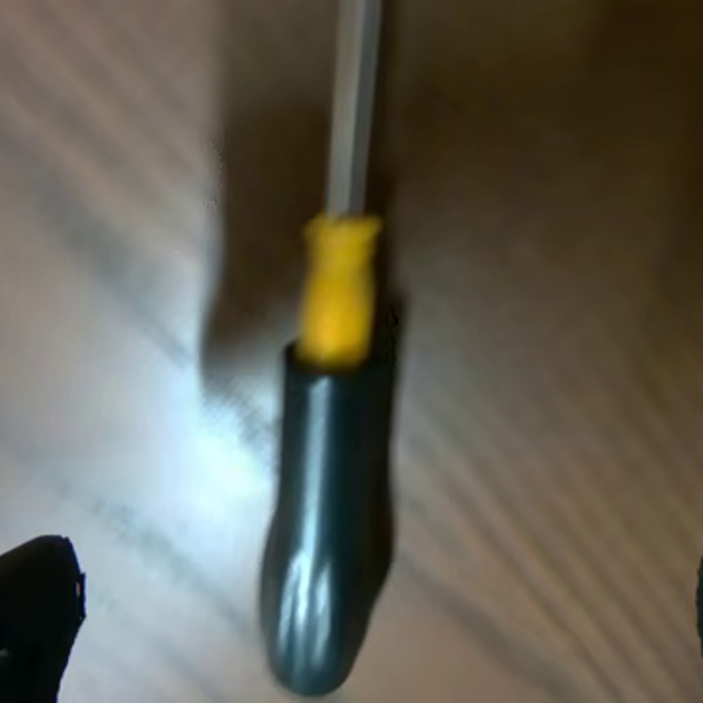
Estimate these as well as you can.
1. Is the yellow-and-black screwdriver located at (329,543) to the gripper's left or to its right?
left
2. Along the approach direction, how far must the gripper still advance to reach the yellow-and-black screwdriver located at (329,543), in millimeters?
21
